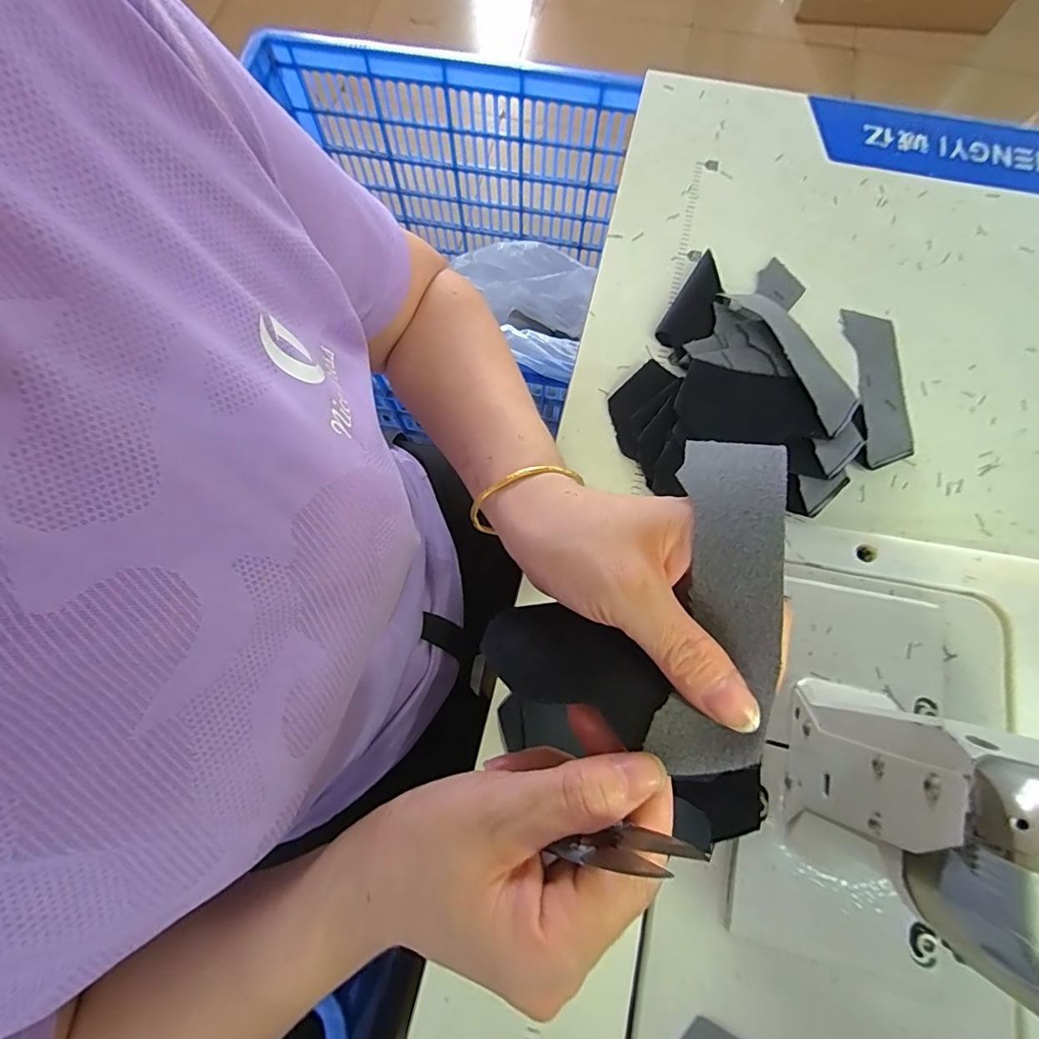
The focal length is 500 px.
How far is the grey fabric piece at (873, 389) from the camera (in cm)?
36.8
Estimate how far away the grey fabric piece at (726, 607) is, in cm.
18.2
